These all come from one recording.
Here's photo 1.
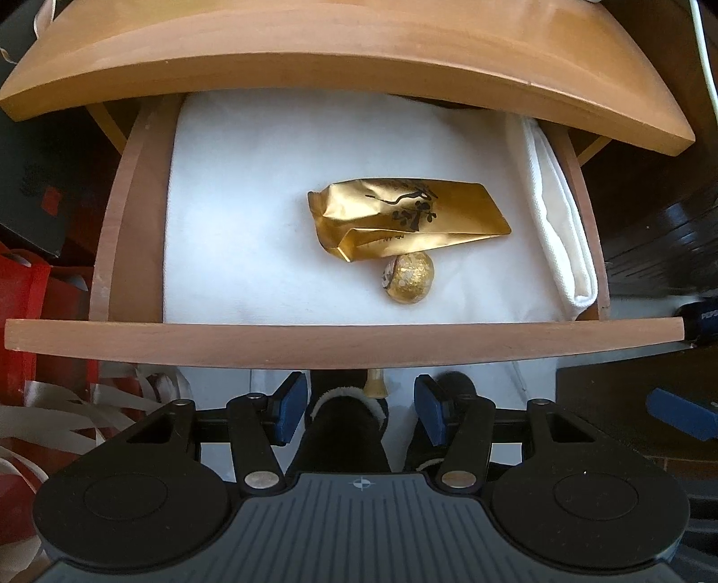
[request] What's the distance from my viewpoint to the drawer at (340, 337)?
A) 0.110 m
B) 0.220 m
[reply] A)
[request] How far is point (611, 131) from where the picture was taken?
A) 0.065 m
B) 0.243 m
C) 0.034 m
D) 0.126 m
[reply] D)
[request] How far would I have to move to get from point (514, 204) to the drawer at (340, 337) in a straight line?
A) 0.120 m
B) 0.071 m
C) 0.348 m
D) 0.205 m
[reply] D)
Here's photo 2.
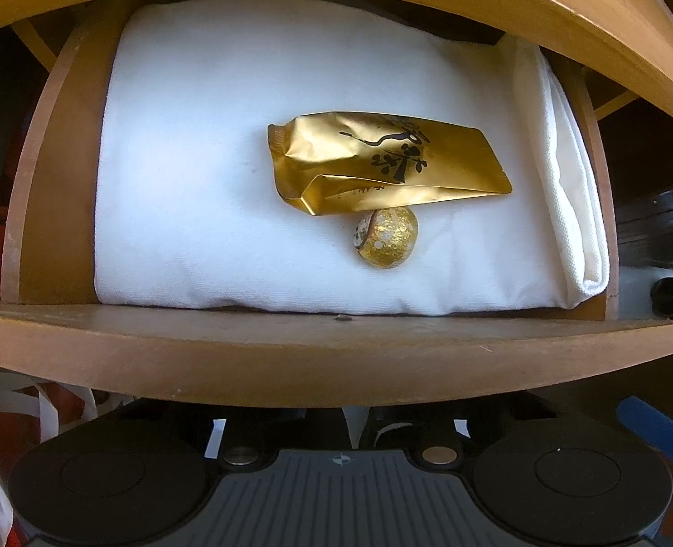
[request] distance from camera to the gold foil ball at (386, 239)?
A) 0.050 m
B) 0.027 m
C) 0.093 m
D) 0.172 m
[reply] D)
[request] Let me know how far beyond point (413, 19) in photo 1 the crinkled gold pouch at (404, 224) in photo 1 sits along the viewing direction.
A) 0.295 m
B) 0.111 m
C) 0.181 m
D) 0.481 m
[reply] B)
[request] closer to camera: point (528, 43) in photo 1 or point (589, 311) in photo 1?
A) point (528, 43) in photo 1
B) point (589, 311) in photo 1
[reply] A)
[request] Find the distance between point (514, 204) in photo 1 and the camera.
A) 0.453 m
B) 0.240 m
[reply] B)
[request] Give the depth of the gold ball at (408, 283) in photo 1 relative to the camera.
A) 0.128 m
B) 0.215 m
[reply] B)
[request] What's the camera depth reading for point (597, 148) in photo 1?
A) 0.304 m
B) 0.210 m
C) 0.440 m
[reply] B)
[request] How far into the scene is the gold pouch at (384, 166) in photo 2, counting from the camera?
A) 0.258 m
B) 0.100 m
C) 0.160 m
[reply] C)
